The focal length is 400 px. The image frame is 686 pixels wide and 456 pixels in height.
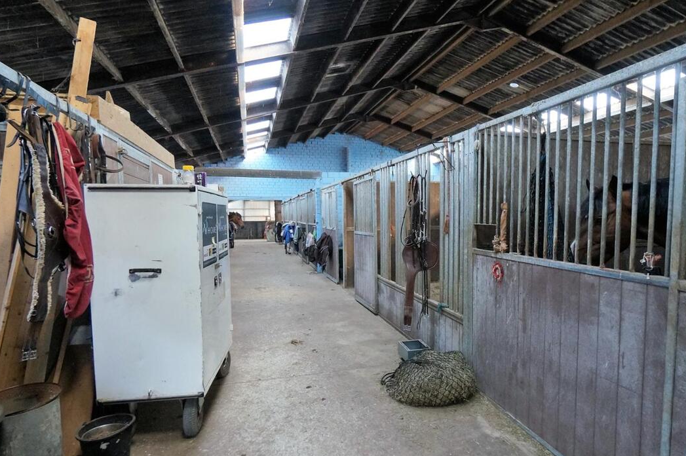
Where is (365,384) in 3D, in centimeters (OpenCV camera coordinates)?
(20, 134, 331)

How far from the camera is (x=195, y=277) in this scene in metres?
2.56

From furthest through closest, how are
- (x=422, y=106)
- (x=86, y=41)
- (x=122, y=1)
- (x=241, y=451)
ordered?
1. (x=422, y=106)
2. (x=122, y=1)
3. (x=86, y=41)
4. (x=241, y=451)

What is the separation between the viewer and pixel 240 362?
3.98m

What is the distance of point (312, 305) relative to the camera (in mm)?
6463

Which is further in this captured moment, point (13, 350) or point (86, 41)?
point (86, 41)

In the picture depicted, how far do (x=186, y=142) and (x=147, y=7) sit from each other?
8249mm

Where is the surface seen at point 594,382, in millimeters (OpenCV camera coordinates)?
(1295, 794, 1871)

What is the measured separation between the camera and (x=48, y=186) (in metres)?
1.86

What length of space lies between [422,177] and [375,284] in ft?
7.49

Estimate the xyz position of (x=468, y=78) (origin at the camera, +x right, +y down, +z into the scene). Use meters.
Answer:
(2.95, -3.44, 9.16)

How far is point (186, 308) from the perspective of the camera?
2.55 m

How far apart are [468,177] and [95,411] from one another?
3105 mm

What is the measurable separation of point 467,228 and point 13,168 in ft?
9.99

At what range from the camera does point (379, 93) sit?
1196 centimetres

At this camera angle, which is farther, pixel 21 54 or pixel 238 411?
pixel 21 54

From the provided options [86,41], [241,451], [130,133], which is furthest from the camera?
[130,133]

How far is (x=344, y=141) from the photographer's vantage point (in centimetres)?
1913

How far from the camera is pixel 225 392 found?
3289mm

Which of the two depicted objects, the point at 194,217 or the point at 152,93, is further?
the point at 152,93

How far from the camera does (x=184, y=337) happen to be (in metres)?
2.54

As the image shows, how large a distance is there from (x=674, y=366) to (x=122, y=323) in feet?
9.43

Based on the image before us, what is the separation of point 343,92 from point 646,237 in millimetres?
9542
